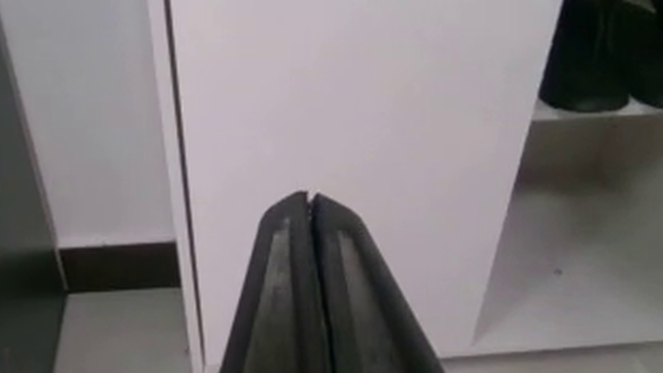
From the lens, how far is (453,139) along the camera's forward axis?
0.519m

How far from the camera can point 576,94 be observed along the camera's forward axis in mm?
600

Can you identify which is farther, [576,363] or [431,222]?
[576,363]

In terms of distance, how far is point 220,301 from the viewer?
0.571 meters

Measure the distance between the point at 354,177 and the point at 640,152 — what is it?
0.414m

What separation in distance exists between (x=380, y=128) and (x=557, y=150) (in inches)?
16.47

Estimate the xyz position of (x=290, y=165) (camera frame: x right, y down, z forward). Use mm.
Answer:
(-30, -15, 509)

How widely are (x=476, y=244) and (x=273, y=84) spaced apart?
22.3cm

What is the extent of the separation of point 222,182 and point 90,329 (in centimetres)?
42.8

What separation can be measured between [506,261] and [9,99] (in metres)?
0.537

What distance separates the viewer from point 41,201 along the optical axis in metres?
0.784

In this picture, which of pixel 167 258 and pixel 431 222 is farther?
pixel 167 258

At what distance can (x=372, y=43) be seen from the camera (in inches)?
18.30

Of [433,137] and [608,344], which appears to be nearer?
[433,137]

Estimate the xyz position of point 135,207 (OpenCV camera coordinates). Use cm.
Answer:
(-23.7, 2.6, 82.5)

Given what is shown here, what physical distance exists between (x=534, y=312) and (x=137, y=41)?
47.9 centimetres

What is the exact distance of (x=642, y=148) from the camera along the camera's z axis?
2.606 feet

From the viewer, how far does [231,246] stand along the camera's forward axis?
0.543 meters

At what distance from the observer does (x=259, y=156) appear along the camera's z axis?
50.1 cm

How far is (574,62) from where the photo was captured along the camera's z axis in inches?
25.01

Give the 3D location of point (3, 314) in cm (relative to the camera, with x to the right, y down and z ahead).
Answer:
(-31.4, 12.2, 63.2)

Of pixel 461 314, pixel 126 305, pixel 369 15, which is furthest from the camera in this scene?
pixel 126 305

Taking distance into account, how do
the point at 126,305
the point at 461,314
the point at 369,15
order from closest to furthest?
the point at 369,15, the point at 461,314, the point at 126,305
